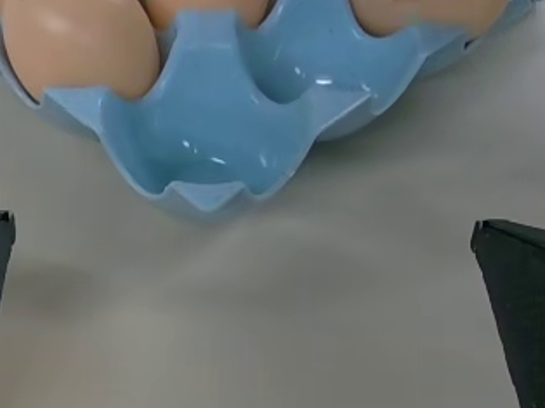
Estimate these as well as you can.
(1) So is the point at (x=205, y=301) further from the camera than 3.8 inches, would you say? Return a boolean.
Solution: True
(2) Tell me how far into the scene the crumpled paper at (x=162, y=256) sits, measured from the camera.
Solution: I can't answer that: there isn't a crumpled paper in the photo.
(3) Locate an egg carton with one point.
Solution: (x=233, y=115)
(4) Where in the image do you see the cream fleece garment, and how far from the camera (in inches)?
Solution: This image doesn't seem to have a cream fleece garment in it.
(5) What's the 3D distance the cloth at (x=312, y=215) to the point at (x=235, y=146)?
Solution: I don't see the cloth anywhere in the frame.
